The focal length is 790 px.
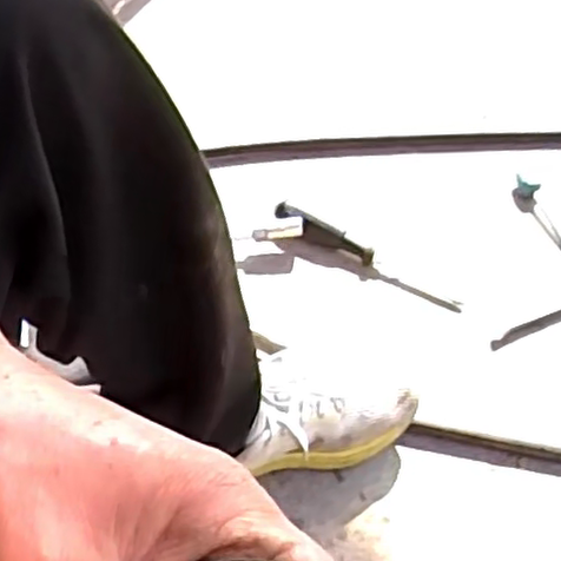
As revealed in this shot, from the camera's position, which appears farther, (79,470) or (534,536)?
(534,536)

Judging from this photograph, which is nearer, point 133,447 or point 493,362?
point 133,447

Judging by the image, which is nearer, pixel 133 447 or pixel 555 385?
pixel 133 447

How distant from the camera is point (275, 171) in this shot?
0.91 metres

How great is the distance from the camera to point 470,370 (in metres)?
0.77

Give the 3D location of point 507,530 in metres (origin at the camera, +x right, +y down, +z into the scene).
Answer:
(0.187, 0.211, 0.683)

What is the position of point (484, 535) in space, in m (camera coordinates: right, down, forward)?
(0.168, 0.214, 0.679)

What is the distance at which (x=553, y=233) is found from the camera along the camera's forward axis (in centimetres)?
89.9

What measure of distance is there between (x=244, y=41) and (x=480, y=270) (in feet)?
3.96

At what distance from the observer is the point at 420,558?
66.2cm

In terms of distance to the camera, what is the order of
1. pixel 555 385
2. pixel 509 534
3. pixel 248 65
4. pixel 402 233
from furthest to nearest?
1. pixel 248 65
2. pixel 402 233
3. pixel 555 385
4. pixel 509 534

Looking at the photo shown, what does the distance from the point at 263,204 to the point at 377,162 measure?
167 mm

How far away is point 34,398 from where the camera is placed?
0.20m

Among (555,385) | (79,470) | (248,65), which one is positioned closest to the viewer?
(79,470)

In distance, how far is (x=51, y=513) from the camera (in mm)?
180

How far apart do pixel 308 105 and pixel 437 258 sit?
1.20m

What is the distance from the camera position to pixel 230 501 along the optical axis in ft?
0.65

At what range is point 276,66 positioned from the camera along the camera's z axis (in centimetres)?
192.2

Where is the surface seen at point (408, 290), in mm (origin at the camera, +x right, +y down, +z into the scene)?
(126, 11, 824)

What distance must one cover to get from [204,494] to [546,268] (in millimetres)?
733

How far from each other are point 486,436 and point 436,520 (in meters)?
0.09

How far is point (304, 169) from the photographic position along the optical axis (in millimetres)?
910

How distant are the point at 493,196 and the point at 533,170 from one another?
0.237ft
